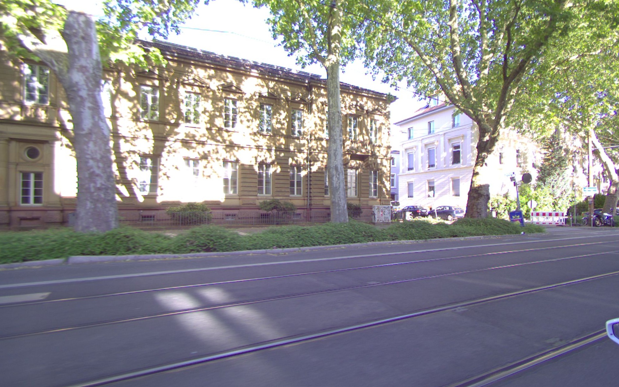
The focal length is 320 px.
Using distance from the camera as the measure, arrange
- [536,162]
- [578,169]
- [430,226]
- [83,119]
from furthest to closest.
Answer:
1. [578,169]
2. [536,162]
3. [430,226]
4. [83,119]

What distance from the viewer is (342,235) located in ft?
39.8

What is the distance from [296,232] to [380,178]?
17.3m

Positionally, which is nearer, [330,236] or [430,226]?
[330,236]

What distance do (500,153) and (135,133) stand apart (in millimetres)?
37616

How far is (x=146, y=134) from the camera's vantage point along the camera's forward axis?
63.5ft

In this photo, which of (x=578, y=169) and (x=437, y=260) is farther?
(x=578, y=169)

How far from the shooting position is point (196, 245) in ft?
31.9

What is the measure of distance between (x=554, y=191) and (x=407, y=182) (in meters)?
16.1

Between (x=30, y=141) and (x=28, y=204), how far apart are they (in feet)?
10.3

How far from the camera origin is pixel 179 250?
30.9 ft

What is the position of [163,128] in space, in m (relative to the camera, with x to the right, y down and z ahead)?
(-9.04, -3.86, 19.94)

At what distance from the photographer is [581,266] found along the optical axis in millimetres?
7485

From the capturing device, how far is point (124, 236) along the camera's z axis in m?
8.98

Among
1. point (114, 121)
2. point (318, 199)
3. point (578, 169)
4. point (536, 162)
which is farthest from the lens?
point (578, 169)

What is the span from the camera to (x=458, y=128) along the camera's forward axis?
3571 centimetres

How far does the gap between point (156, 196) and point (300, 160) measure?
10.1 m

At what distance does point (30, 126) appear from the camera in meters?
16.2

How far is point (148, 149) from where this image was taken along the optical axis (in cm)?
1944

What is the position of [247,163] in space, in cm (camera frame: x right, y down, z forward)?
(-432, -197, 2237)

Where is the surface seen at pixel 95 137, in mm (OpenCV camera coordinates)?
(-5932, -1499, 8910)

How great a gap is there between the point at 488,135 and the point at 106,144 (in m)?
17.2

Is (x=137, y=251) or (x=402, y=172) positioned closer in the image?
(x=137, y=251)
